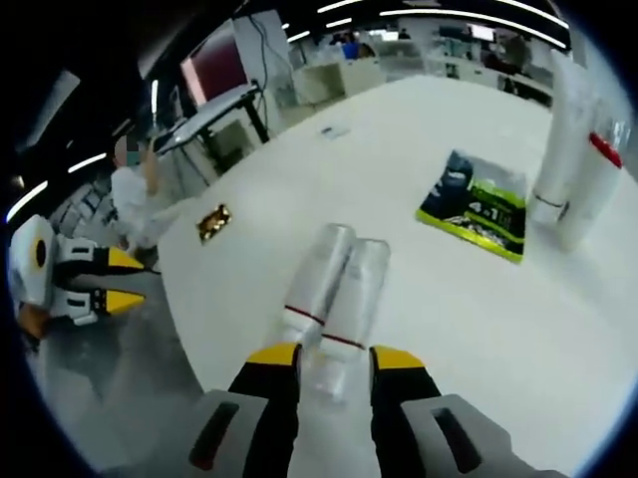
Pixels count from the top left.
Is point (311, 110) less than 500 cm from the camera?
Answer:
Yes.
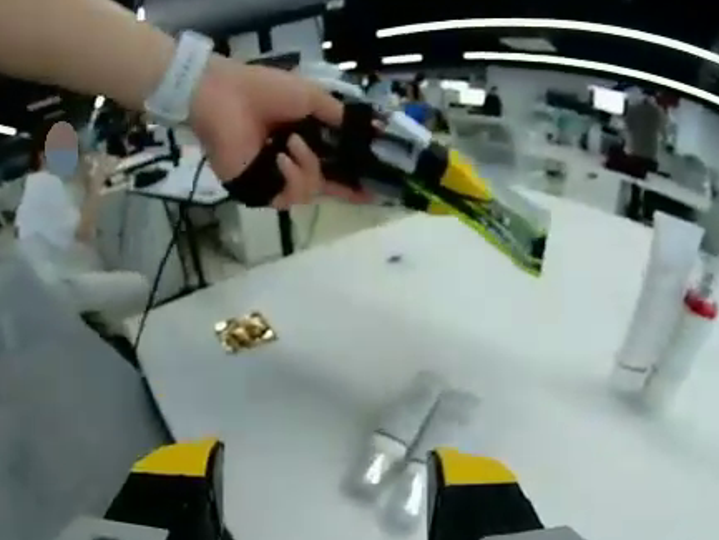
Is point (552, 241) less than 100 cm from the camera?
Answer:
Yes.
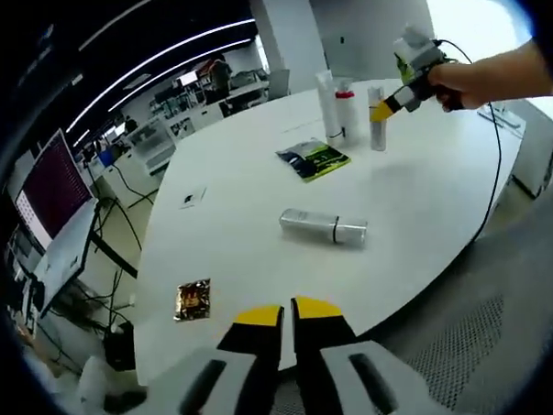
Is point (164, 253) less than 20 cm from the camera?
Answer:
No.
